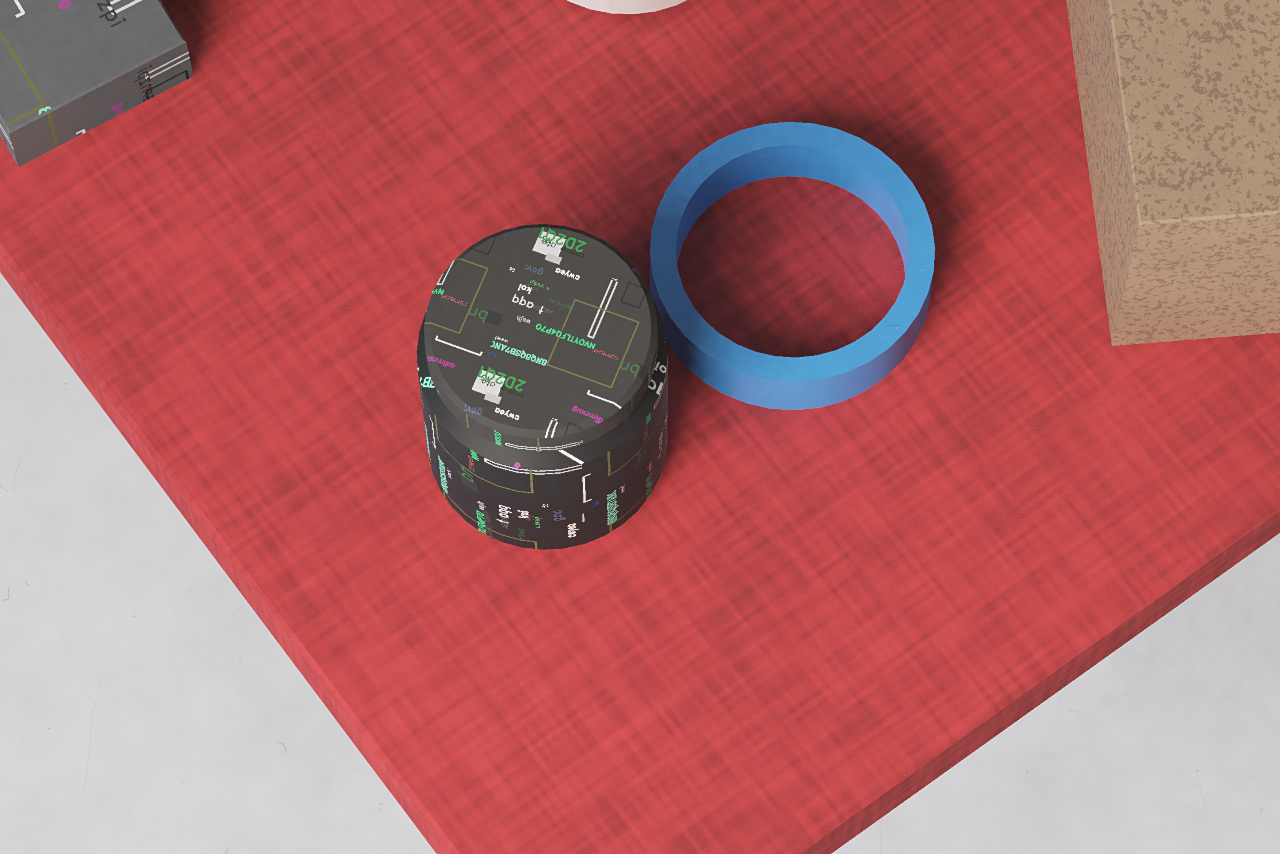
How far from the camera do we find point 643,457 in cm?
149.4

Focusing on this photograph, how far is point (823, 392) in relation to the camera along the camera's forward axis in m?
1.538

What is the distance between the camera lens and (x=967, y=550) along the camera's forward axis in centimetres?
153.0

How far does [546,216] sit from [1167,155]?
0.220 m

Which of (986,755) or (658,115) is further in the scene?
(986,755)

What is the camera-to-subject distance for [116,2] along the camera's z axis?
1576mm

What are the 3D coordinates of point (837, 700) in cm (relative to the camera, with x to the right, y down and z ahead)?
(6.3, 8.7, 151.1)

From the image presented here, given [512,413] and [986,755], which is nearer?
[512,413]

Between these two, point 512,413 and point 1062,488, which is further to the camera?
point 1062,488

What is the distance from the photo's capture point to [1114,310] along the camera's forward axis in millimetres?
1543

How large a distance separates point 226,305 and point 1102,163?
291 millimetres

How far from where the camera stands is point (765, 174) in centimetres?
157.8

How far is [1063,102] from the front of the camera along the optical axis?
1591mm

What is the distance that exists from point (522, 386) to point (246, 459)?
0.134 metres

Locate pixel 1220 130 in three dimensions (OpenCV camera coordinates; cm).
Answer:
(18.1, -9.3, 148.0)

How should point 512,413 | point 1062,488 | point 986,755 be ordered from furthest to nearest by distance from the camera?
point 986,755
point 1062,488
point 512,413

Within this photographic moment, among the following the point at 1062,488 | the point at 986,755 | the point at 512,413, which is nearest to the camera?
the point at 512,413

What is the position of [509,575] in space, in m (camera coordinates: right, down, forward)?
(-0.042, 0.048, 1.528)

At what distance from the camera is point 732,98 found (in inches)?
62.68

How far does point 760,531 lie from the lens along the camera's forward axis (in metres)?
1.533

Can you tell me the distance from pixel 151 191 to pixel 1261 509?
381 millimetres

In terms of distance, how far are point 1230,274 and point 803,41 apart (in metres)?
0.180

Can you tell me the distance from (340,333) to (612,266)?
0.436ft
